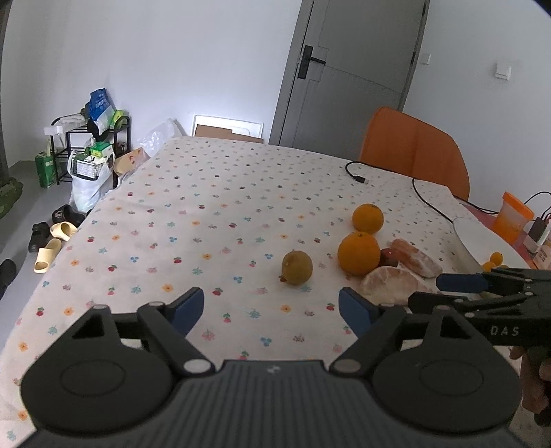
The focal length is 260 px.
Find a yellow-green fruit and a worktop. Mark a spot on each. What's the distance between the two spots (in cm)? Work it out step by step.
Yellow-green fruit: pixel (297, 267), depth ≈ 20.0 cm
Worktop: pixel (207, 214), depth ≈ 26.4 cm
Offset across the image ≈ 10.0 cm
Depth offset = 26.4 - 20.0 = 6.4 cm
Total distance = √(offset across the image² + depth offset²) = √(10.0² + 6.4²) = 11.9 cm
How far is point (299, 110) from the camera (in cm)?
155.6
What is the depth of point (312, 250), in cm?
25.2
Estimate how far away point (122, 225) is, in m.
0.219
